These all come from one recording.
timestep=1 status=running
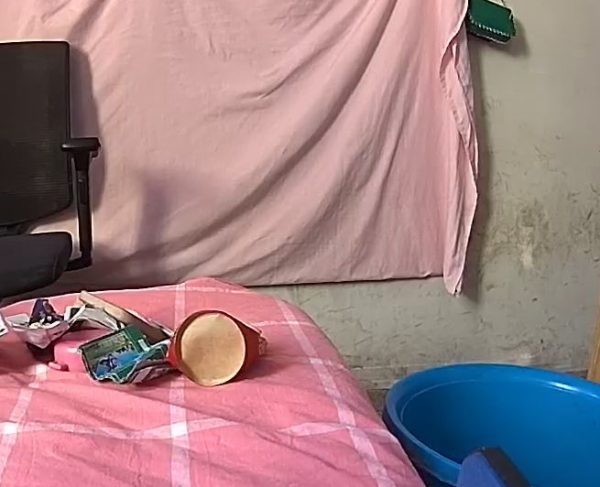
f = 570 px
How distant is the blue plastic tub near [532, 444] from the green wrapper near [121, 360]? approx. 0.42 m
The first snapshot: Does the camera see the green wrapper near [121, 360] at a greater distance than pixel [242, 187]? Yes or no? no
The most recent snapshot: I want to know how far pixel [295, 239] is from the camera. approx. 1.44 m
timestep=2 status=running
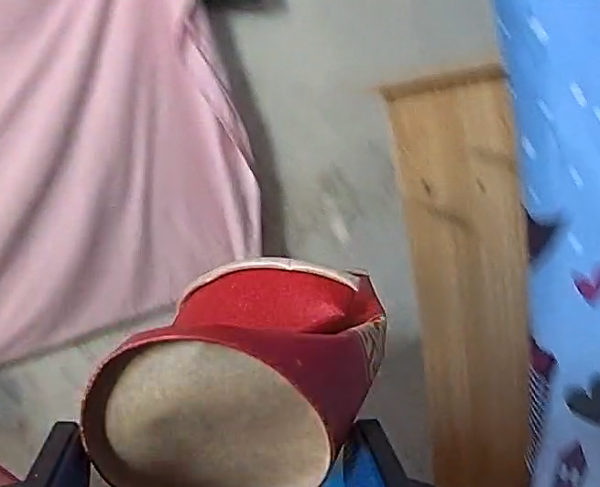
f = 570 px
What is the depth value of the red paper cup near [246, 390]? approx. 0.10 m
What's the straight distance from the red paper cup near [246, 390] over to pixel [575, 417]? approx. 0.24 m
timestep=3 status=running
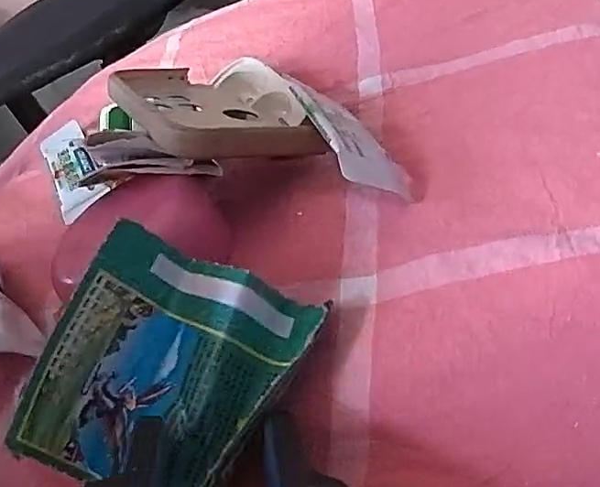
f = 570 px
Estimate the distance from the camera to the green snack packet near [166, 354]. approx. 0.12 m
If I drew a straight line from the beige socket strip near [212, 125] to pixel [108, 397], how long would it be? approx. 0.09 m
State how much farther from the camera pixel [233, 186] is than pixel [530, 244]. approx. 0.07 m
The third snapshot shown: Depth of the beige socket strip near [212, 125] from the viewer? approx. 0.16 m
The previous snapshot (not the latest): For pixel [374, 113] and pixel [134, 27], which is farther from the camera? pixel [374, 113]
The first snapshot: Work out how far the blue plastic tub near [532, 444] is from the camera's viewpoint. approx. 0.53 m
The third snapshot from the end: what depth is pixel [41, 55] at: approx. 1.23 m
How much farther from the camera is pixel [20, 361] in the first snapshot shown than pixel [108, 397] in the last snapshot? 0.29 m
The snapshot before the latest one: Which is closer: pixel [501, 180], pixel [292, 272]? pixel [292, 272]
